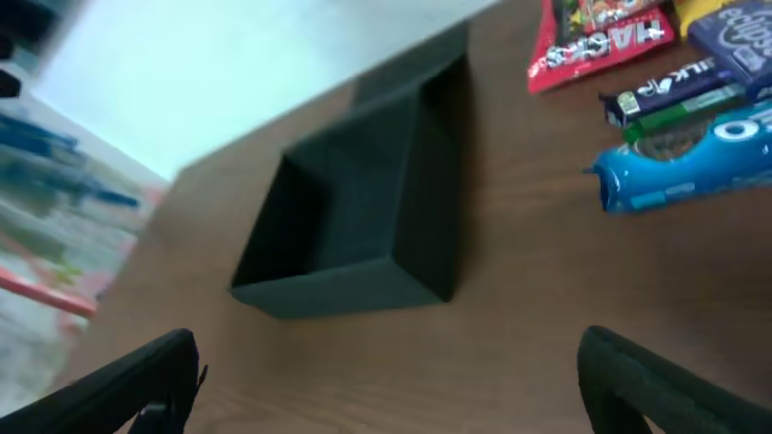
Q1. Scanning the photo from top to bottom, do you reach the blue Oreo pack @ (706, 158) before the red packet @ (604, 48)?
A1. no

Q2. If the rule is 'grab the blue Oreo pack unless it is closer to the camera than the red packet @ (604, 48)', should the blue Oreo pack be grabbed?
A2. no

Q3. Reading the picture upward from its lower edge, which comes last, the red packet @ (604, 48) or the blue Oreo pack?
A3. the red packet

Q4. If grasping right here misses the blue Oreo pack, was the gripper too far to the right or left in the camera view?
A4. left

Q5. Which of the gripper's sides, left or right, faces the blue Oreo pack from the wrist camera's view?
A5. right

